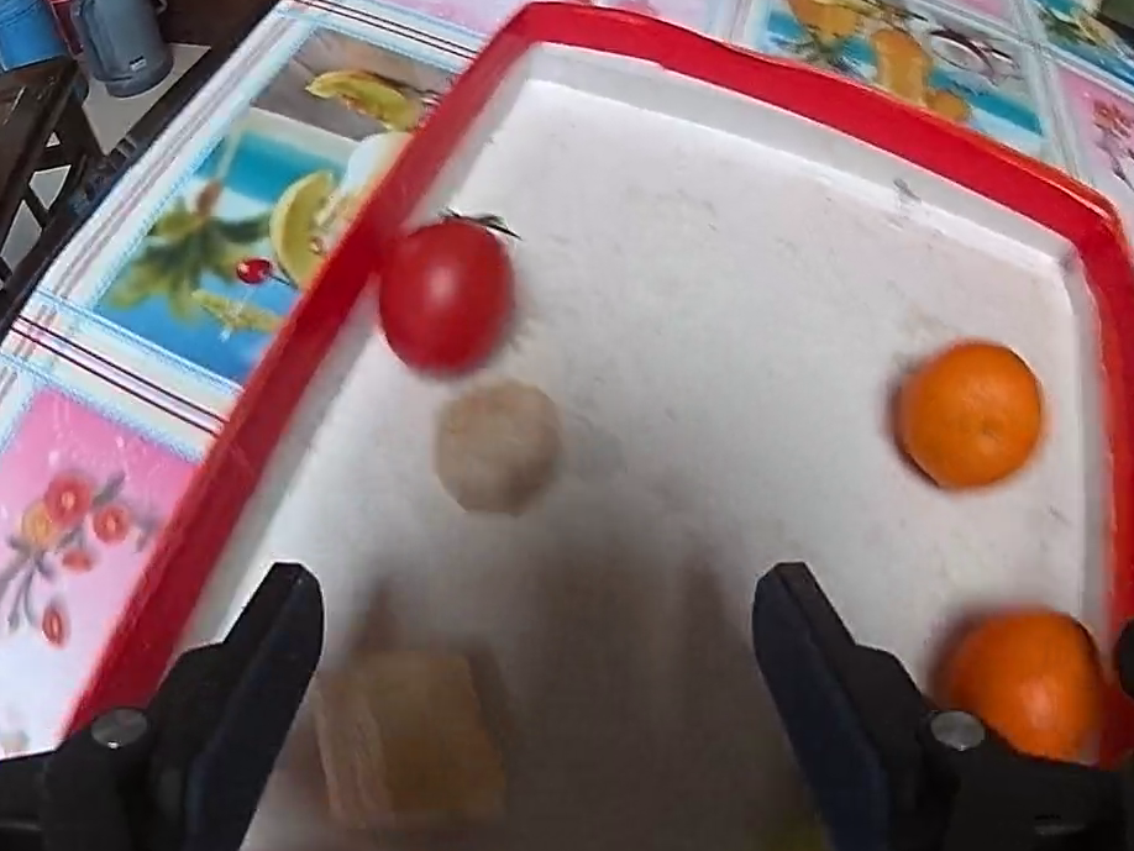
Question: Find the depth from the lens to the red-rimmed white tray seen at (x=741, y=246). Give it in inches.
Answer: Its depth is about 7.7 inches.

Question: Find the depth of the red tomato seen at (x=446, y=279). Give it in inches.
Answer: Its depth is about 6.1 inches.

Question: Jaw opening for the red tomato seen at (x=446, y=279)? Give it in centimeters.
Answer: Looks like 2.8 centimeters.

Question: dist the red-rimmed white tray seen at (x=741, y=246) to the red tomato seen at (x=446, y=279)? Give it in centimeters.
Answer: Around 8.5 centimeters, point to point.

